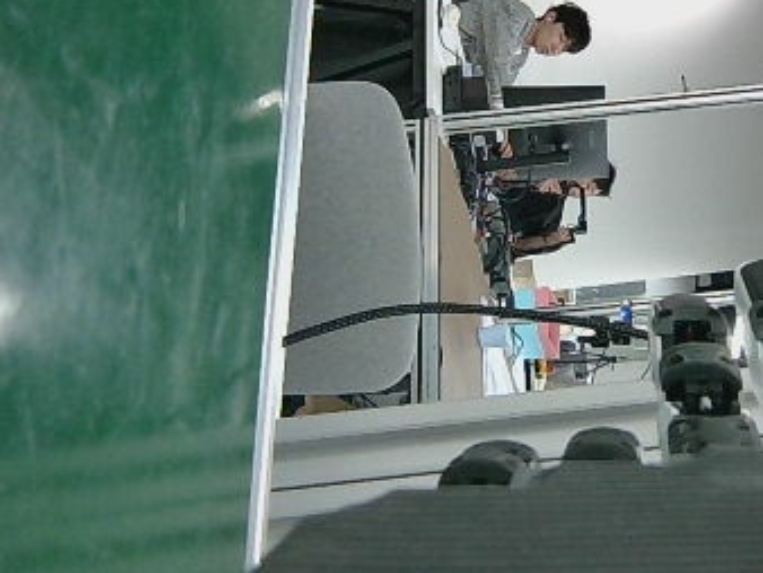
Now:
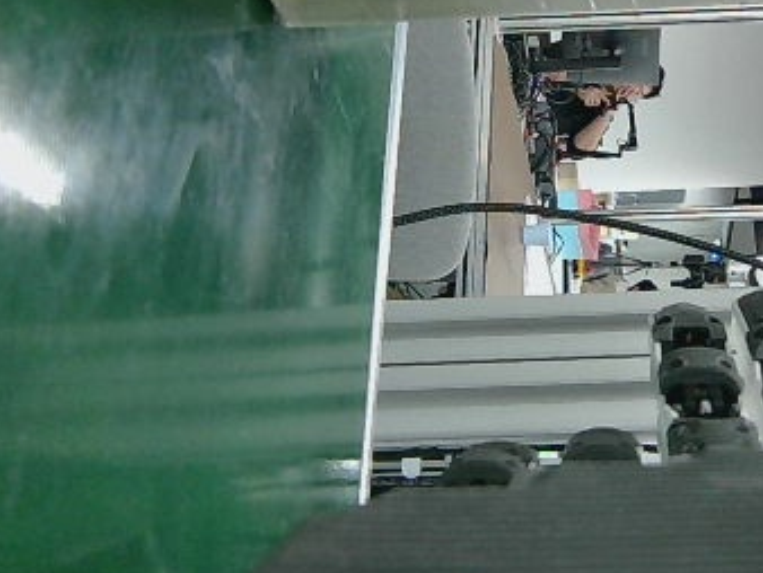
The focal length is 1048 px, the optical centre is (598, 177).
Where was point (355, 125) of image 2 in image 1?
[230, 223]
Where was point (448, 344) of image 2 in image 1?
[367, 457]
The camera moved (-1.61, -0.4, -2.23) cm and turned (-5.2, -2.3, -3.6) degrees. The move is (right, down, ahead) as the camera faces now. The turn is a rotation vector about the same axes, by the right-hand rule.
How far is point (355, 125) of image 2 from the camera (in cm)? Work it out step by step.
Match in image 1: (230, 223)
Lens distortion: small
Corrected for the turn = (230, 223) rotated by (5.2, 2.3, 3.6) degrees = (277, 106)
Parallax in x = 277 - 355 = -78 px
Pixels from centre = 277 - 598 = -321 px
Depth = (focal length * move right - pixels from centre * move ahead) / parallax = (1048 * (-1.61) - (-321) * (-2.23)) / (-78) = (-1687.28 - 715.83) / (-78) = -2403.11 / (-78) = 30.8 cm
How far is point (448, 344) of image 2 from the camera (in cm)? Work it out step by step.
Match in image 1: (367, 457)
Lens distortion: small
Corrected for the turn = (367, 457) rotated by (5.2, 2.3, 3.6) degrees = (401, 342)
Parallax in x = 401 - 448 = -47 px
Pixels from centre = 401 - 598 = -197 px
Depth = (focal length * move right - pixels from centre * move ahead) / parallax = (1048 * (-1.61) - (-197) * (-2.23)) / (-47) = (-1687.28 - 439.31) / (-47) = -2126.59 / (-47) = 45.2 cm
